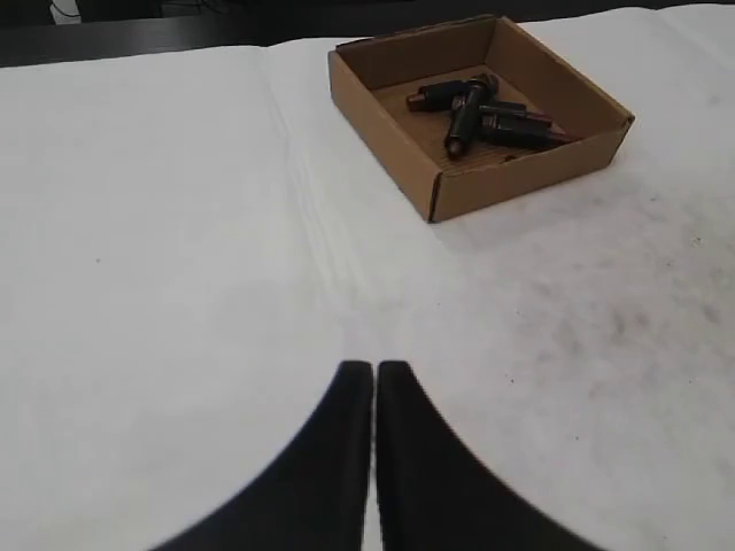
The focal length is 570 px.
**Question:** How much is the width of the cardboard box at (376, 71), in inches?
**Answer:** 6.3 in

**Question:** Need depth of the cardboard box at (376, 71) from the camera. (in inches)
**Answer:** 17.1 in

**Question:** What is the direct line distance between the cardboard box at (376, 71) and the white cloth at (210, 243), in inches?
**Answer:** 7.7 in

